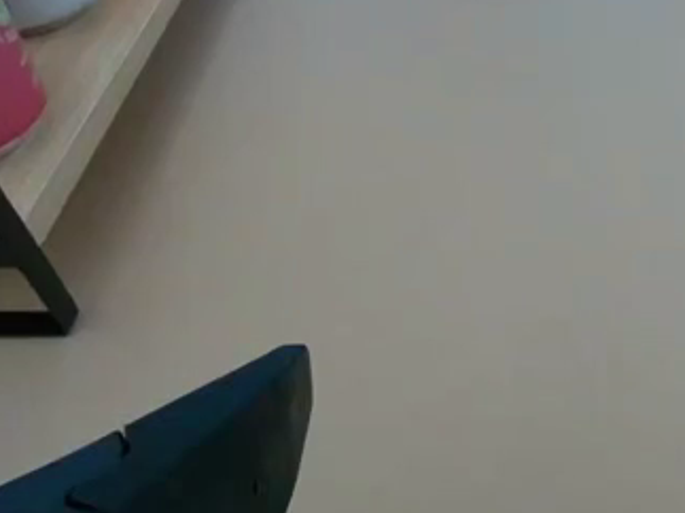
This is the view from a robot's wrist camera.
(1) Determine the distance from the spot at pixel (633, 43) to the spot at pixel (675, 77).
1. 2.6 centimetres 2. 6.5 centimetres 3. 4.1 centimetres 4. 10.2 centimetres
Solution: 3.
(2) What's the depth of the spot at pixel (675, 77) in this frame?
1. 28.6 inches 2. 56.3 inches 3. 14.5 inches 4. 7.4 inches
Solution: 3.
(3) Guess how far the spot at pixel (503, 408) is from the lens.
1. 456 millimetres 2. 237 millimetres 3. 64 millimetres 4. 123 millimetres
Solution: 2.
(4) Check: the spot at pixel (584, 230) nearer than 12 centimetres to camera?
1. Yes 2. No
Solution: 2.
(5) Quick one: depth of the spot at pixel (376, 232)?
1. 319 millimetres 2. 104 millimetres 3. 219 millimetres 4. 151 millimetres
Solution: 1.
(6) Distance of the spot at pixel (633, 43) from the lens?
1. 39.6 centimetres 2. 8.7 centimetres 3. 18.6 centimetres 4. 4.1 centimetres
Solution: 1.
